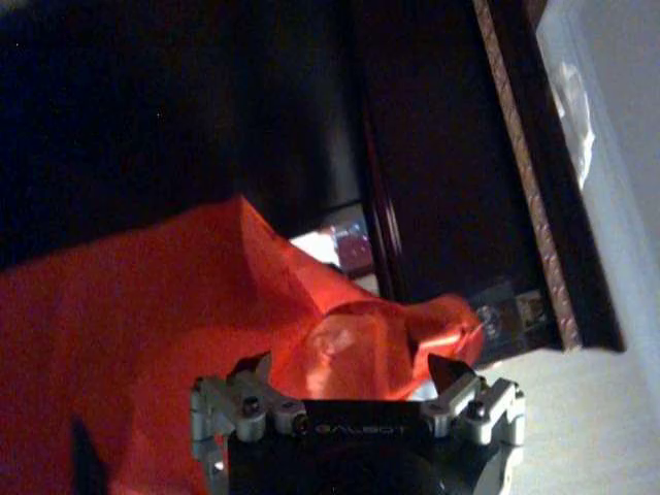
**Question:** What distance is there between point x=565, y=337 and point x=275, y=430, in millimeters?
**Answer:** 363 mm.

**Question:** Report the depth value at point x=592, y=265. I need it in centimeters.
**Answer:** 36.6 cm.

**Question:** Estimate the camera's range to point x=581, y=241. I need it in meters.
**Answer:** 0.370 m.

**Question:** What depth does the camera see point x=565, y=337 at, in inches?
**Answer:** 14.3 in.

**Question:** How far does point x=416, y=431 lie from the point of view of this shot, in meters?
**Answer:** 0.130 m.

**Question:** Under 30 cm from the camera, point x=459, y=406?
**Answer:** Yes.

